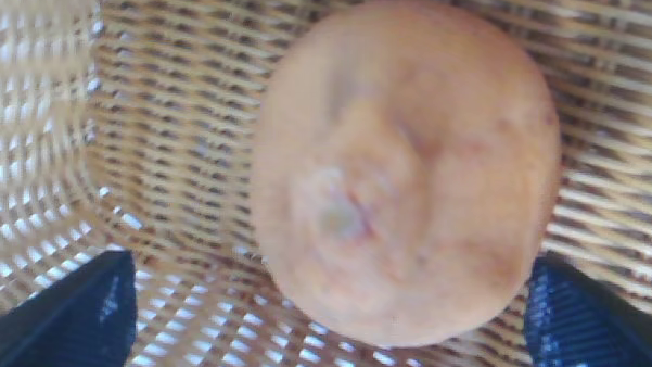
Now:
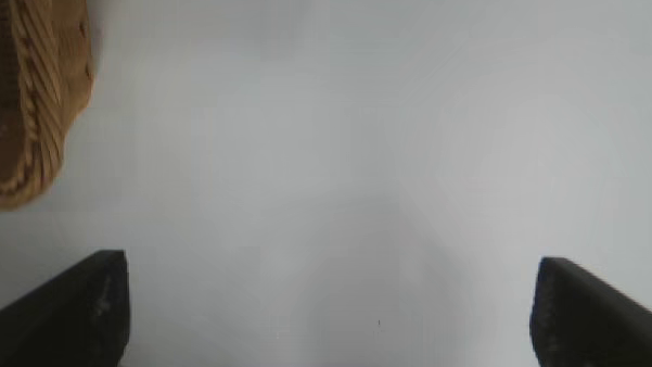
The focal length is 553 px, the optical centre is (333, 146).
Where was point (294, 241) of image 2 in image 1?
out of view
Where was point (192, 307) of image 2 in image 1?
out of view
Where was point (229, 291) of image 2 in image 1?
out of view
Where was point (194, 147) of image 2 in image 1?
out of view
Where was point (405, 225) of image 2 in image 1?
out of view
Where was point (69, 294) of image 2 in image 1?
on the gripper
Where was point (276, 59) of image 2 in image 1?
out of view
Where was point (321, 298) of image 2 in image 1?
out of view
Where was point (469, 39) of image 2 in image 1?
out of view
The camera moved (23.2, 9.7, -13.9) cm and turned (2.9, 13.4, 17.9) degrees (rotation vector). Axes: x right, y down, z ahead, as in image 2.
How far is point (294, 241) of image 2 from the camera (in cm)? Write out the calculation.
Match in image 1: out of view, so can't triangulate
Depth by eye ≈ 33.2 cm
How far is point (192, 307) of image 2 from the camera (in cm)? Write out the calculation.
Match in image 1: out of view, so can't triangulate
Depth by eye ≈ 34.1 cm
